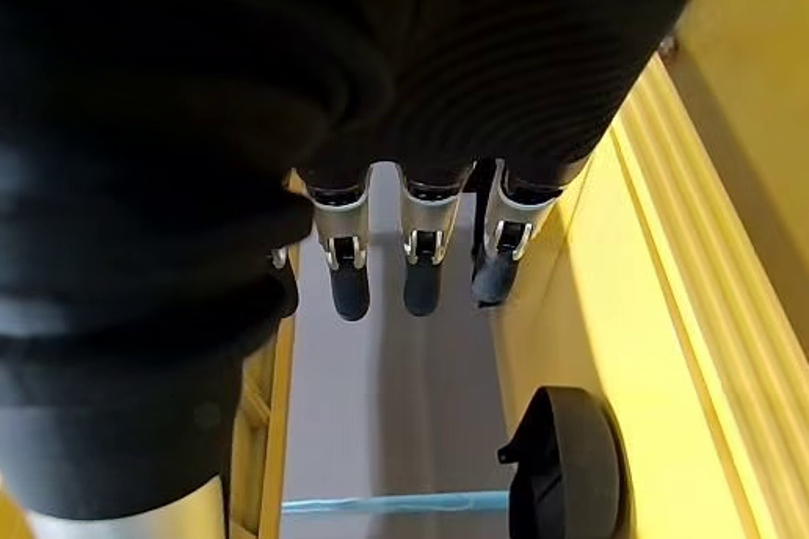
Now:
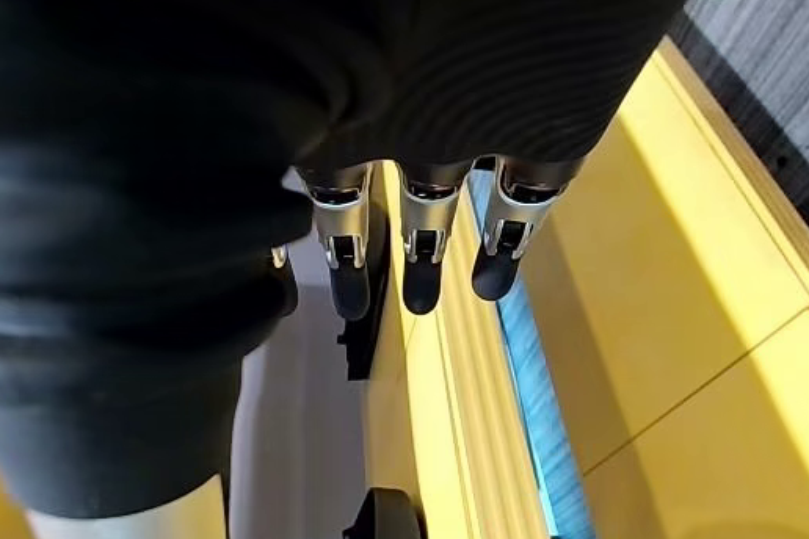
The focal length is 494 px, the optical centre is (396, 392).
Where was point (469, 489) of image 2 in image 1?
[699, 342]
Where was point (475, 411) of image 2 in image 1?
[694, 249]
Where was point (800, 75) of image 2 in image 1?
out of view
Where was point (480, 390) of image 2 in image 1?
[697, 225]
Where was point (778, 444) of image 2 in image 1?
out of view
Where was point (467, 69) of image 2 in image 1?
on the gripper
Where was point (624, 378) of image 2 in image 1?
out of view
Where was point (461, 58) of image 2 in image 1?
on the gripper
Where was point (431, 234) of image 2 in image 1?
on the gripper
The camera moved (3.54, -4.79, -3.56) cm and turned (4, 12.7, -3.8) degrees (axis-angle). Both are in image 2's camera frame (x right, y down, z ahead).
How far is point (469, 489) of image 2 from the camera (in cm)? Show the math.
Match in image 1: (699, 342)
Lens distortion: small
With the camera's turn undone = (699, 342) rotated by (-4, -12.7, 3.8) degrees = (565, 395)
Disparity in x = 565 - 469 = 96 px
Pixels from centre = 565 - 396 = 169 px
Depth = (focal length * move right - pixels from centre * move ahead) / disparity = (494 * 3.54 - 169 * (-3.56)) / 96 = (1748.76 - (-601.64)) / 96 = 2350.4 / 96 = 24.5 cm
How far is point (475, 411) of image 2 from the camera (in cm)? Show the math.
Match in image 1: (694, 249)
Lens distortion: small
With the camera's turn undone = (694, 249) rotated by (-4, -12.7, 3.8) degrees = (564, 312)
Disparity in y = 312 - 411 = -99 px
Pixels from centre = 312 - 392 = -80 px
Depth = (focal length * move down - pixels from centre * move ahead) / disparity = (494 * (-4.79) - (-80) * (-3.56)) / (-99) = (-2366.26 - 284.8) / (-99) = -2651.06 / (-99) = 26.8 cm
